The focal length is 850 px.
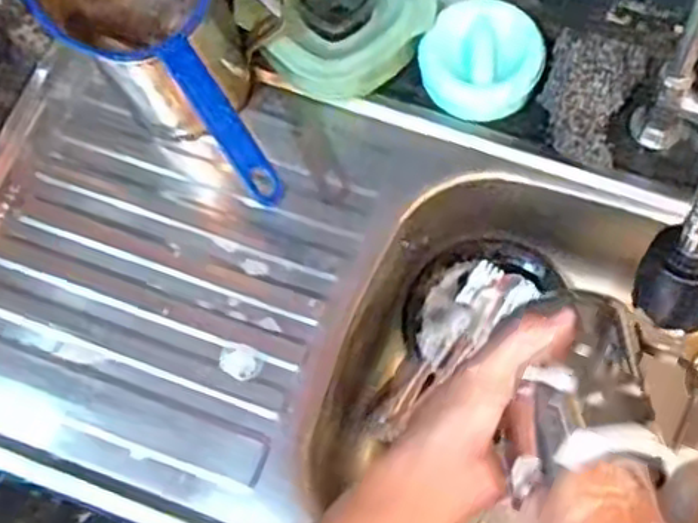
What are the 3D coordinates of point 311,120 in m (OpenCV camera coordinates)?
(-0.031, -0.122, 0.763)

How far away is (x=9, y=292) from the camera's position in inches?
27.87

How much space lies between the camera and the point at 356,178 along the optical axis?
732 mm

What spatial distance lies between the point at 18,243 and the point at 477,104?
0.391m

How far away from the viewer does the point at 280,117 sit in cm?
75.9

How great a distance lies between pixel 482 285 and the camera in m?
0.783

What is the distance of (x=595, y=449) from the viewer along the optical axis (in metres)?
0.425

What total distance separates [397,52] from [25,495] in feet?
1.508

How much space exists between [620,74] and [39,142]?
493 mm

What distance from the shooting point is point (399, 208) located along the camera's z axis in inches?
27.80

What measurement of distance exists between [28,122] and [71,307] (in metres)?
0.179

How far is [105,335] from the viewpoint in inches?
27.30

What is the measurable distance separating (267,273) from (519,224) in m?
0.240

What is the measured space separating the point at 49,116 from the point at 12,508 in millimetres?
340

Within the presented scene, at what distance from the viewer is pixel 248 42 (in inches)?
28.81

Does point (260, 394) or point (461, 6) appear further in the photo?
point (461, 6)

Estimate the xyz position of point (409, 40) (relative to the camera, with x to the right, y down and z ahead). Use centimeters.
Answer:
(5.3, -18.5, 73.7)

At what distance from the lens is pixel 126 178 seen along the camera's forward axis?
2.674 ft

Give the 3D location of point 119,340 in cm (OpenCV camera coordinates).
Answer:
(-18.2, 6.4, 69.2)
